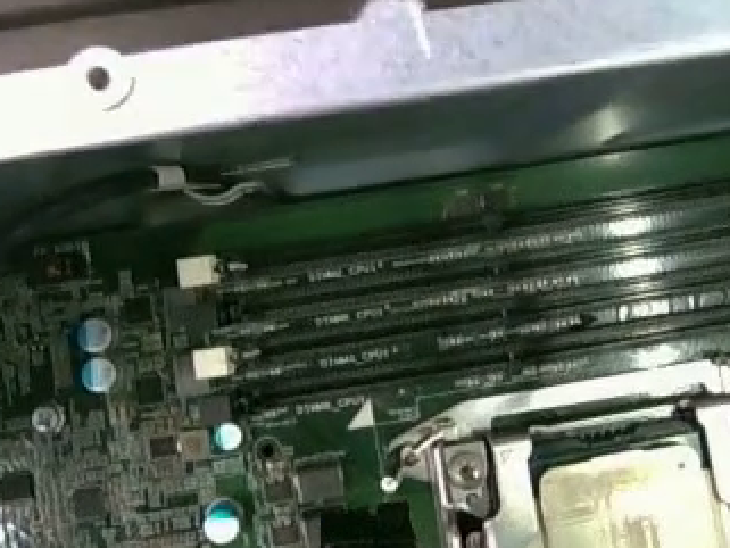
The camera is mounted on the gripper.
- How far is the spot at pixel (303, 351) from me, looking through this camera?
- I'd estimate 0.214 m.
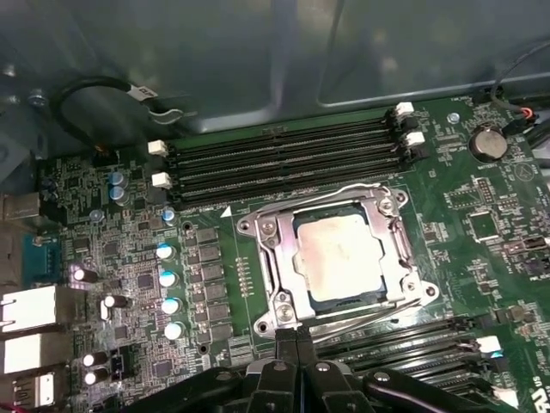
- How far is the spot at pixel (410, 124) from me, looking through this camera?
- I'd estimate 0.200 m.
